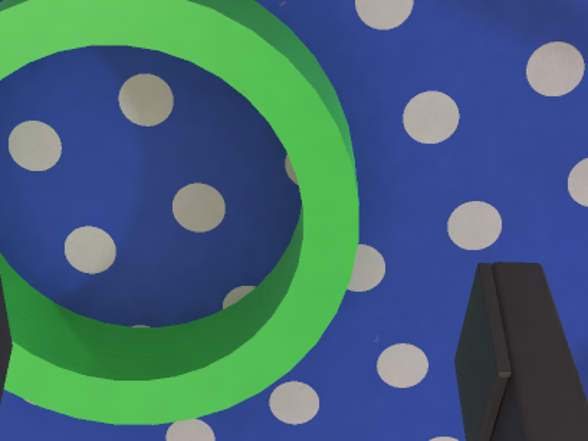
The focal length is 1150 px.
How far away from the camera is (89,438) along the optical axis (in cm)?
28.8

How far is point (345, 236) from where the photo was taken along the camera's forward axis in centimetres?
23.8

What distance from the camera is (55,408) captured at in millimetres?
256

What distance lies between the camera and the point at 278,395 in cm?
28.2

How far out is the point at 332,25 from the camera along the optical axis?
0.245 m

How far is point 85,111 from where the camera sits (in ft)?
0.830

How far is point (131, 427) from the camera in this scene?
286 millimetres
